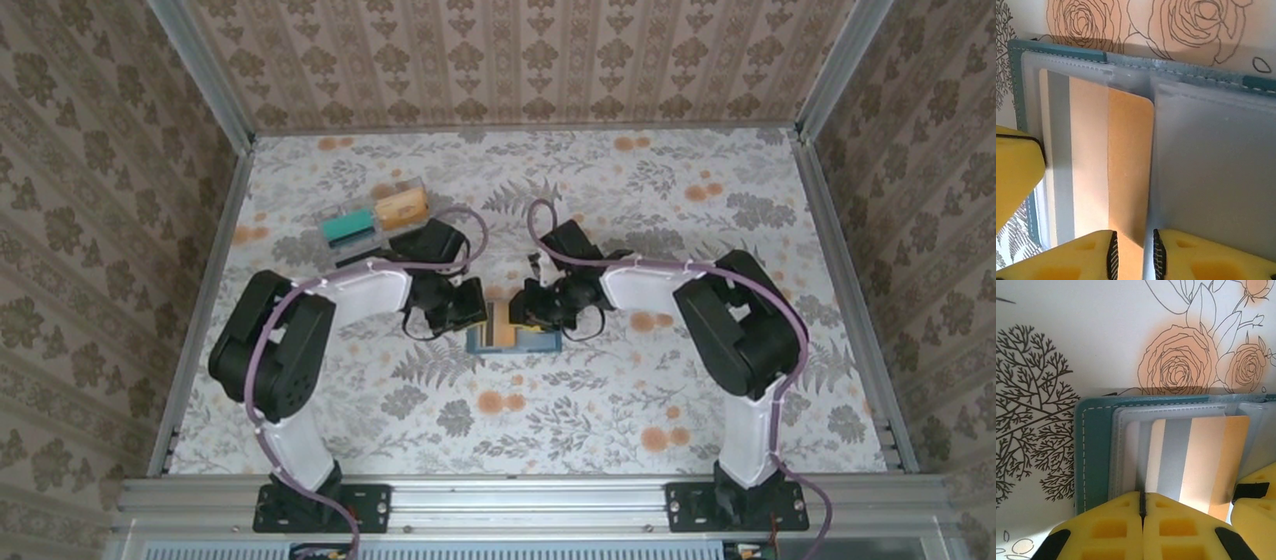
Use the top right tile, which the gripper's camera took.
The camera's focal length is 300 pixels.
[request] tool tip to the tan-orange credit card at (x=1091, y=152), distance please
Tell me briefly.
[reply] approx 0.032 meters
